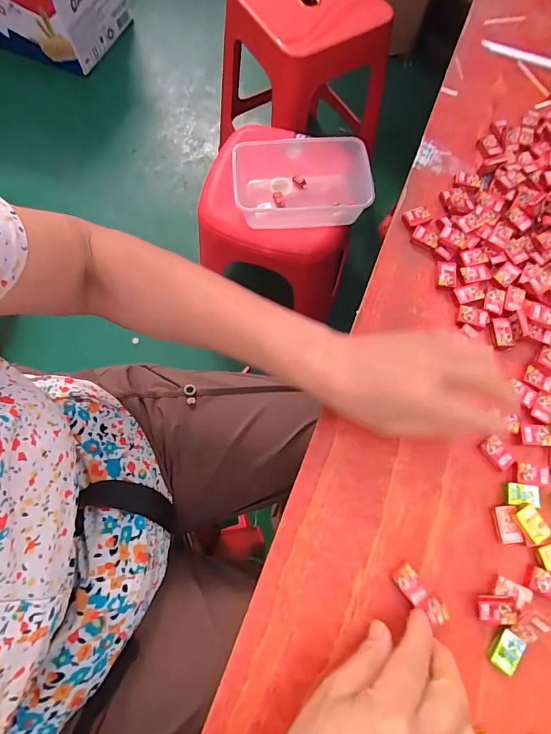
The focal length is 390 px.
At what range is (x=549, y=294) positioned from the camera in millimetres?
345

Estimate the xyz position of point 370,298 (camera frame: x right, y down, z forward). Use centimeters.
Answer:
(8.8, -6.4, 35.7)

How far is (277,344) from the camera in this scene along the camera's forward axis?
0.908ft

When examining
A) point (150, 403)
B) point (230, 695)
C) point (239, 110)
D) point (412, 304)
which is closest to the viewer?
point (230, 695)

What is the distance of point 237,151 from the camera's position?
701mm

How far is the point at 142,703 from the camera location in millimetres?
317

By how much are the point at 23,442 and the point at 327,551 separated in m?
0.219

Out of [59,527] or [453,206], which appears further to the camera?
[453,206]

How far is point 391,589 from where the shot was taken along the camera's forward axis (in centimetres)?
28.9

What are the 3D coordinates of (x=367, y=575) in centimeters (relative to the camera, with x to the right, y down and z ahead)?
(6.9, 15.5, 29.5)

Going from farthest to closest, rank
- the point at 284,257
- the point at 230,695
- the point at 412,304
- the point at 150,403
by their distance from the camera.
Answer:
the point at 284,257, the point at 150,403, the point at 412,304, the point at 230,695

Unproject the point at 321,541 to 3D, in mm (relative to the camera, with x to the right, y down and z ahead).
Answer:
(35, 132, 300)

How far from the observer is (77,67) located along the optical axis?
1152 millimetres

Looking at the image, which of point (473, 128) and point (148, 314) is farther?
point (473, 128)

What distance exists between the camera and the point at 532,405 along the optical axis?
0.324m

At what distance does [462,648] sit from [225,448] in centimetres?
24.7

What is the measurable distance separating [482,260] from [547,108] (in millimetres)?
219

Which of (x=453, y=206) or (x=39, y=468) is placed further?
(x=453, y=206)

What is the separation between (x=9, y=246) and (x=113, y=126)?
1285 mm

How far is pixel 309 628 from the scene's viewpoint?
11.23 inches

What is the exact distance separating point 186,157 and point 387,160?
2.498ft

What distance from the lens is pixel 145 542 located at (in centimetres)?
33.7

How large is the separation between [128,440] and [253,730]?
0.770 feet
